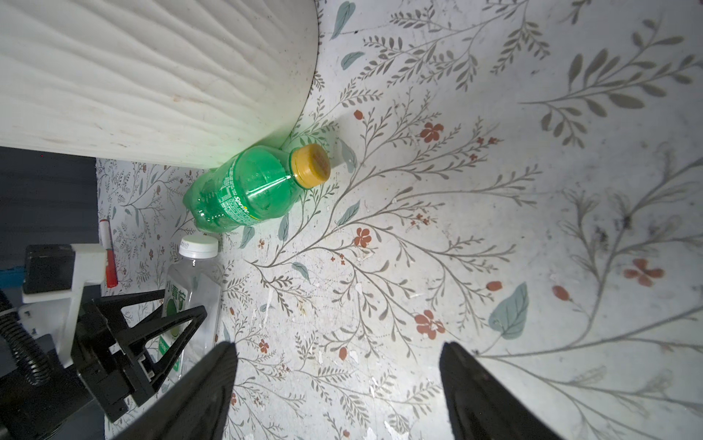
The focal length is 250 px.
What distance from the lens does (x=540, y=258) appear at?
14.0 cm

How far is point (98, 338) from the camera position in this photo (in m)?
0.226

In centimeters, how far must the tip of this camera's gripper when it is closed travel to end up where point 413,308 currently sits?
10.1

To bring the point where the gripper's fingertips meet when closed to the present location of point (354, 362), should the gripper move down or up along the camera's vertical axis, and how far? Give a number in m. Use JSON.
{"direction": "down", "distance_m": 0.064}

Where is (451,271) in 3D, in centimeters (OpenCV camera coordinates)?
(7.5, 3.6, 16.5)

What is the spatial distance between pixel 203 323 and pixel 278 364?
0.128 m

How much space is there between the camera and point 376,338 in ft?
0.635

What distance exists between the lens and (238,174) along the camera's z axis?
199 millimetres

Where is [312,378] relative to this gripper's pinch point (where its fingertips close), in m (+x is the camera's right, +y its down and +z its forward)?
(-0.023, 0.090, 0.133)

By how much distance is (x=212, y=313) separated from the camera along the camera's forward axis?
310mm

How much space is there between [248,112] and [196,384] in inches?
7.27

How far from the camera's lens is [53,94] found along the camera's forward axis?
12.6 centimetres

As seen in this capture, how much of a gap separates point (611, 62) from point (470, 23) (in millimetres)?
79

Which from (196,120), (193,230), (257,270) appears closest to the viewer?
(196,120)

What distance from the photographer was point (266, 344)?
0.860 feet

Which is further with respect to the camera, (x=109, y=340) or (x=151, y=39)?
(x=109, y=340)

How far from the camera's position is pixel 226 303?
303mm

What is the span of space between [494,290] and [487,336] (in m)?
0.027

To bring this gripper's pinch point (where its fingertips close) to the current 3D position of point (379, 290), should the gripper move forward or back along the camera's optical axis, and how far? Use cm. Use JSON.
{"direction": "forward", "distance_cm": 9.9}

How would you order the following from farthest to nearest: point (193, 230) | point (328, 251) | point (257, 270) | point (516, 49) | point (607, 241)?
point (193, 230), point (257, 270), point (328, 251), point (516, 49), point (607, 241)

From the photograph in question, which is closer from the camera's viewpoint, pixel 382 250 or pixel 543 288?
pixel 543 288

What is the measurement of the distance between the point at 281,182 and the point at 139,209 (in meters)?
0.418

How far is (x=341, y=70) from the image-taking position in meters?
0.219

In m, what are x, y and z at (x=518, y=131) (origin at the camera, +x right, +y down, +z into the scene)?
(0.107, -0.047, 0.147)

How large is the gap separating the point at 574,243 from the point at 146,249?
22.10 inches

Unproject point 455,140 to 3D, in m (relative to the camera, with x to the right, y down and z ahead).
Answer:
(0.079, -0.047, 0.166)

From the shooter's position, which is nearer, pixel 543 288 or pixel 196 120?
pixel 543 288
